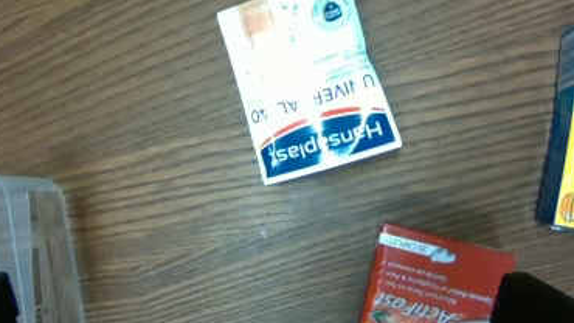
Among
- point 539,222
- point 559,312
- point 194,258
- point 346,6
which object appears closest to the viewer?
point 559,312

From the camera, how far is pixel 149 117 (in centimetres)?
33.2

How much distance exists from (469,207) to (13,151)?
0.305 metres

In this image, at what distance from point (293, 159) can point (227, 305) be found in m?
0.107

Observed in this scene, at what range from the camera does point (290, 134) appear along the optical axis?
0.931 ft

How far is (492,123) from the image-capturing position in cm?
30.7

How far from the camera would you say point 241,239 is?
12.70 inches

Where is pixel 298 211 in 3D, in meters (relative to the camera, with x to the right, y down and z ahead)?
(0.007, 0.031, 0.319)

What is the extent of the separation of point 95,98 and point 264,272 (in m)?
0.164

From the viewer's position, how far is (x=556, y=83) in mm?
303

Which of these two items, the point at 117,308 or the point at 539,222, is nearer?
the point at 539,222

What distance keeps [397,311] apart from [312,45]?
150 millimetres

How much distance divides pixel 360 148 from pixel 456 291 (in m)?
0.088

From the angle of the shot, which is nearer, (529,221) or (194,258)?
(529,221)

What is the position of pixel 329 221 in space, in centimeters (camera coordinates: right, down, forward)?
(2.5, 3.6, 31.6)

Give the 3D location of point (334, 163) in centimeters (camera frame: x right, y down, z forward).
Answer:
(2.5, 0.1, 28.0)

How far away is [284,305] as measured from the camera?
1.043 ft

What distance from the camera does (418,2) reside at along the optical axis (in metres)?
0.314

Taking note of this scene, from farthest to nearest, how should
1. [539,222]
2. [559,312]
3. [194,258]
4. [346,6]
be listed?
1. [194,258]
2. [539,222]
3. [346,6]
4. [559,312]

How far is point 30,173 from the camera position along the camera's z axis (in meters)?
0.341

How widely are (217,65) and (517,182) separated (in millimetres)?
195

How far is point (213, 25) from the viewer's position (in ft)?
1.080
